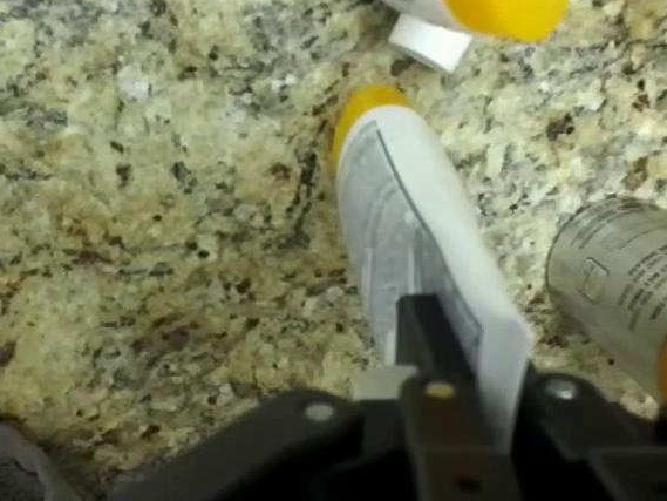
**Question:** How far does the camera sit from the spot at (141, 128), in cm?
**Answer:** 27.1 cm

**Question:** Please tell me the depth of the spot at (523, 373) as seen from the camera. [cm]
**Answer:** 13.5 cm

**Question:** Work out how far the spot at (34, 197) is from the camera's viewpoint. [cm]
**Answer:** 27.2 cm

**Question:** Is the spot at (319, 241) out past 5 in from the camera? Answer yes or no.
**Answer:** yes

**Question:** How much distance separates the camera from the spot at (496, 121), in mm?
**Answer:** 294 mm

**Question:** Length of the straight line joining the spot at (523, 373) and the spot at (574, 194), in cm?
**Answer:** 18.9 cm

